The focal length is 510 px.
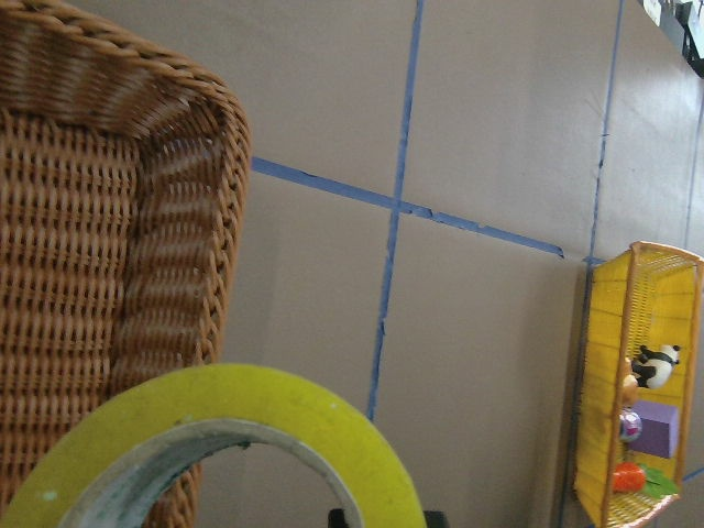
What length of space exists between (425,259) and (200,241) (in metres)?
0.26

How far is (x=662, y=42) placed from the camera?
2.755ft

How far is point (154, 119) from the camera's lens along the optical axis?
280mm

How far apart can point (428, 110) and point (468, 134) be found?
0.06m

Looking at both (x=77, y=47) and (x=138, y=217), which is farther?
(x=138, y=217)

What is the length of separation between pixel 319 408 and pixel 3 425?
8.73 inches

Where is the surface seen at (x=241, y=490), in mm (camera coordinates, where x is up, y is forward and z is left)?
(-162, 371, 81)

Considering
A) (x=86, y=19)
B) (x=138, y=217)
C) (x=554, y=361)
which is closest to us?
(x=86, y=19)

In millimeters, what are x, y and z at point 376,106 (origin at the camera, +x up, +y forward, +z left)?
(136, 432, -20)

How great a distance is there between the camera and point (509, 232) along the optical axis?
57.9cm

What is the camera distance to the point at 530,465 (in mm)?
645

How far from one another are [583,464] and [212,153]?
668mm

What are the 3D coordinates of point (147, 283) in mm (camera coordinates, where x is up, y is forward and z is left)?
(-9, 292, 117)

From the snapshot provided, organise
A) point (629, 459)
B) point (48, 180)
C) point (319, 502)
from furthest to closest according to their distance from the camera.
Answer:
point (629, 459) > point (319, 502) > point (48, 180)

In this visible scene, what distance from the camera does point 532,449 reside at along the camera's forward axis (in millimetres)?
645

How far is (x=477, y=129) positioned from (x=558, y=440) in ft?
1.43

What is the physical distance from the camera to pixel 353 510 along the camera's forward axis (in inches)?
4.77

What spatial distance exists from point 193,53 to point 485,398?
1.475 ft

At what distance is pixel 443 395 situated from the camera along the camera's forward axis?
1.706 ft

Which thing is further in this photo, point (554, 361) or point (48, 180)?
point (554, 361)

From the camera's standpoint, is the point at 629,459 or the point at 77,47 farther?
the point at 629,459

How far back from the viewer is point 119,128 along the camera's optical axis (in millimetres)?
283

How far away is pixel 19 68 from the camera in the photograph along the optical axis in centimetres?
23.5
